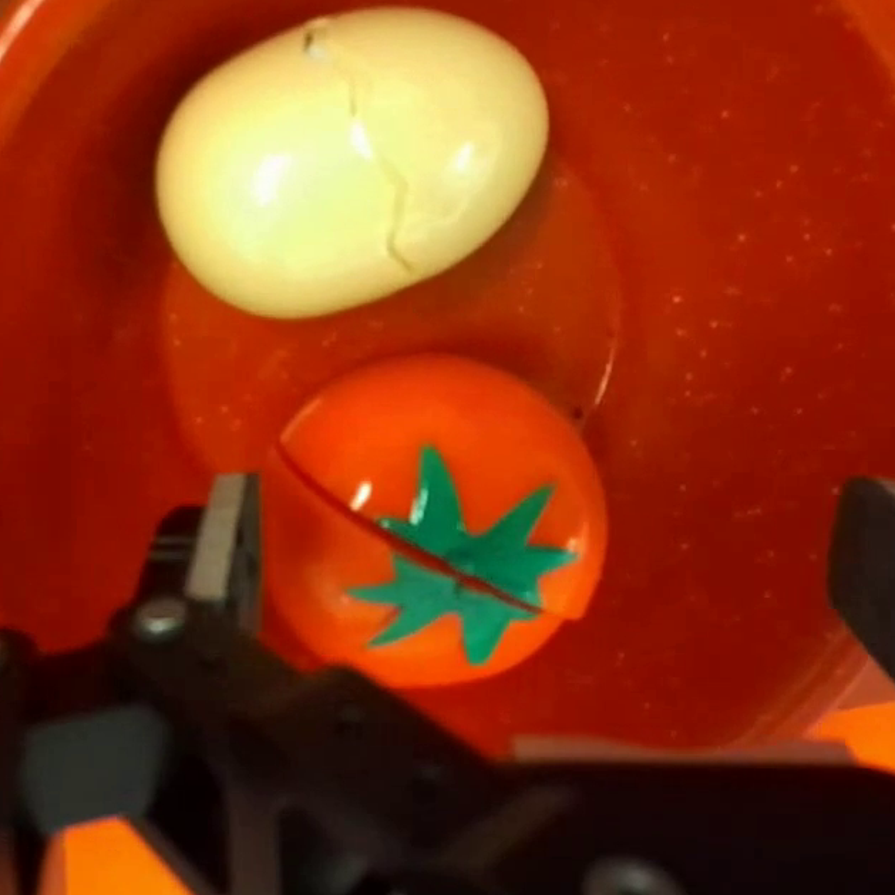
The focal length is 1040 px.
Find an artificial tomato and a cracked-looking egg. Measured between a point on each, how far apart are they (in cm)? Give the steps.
Artificial tomato: at (458, 537), depth ≈ 16.8 cm
Cracked-looking egg: at (352, 164), depth ≈ 15.5 cm
Difference in the image plane ≈ 6.0 cm
Depth difference = 16.8 − 15.5 = 1.3 cm
Distance = √(difference in the image plane² + depth difference²) = √(6.0² + 1.3²) = 6.1 cm
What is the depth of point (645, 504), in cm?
20.6
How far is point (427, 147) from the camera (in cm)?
15.7
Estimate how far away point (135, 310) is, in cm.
19.4
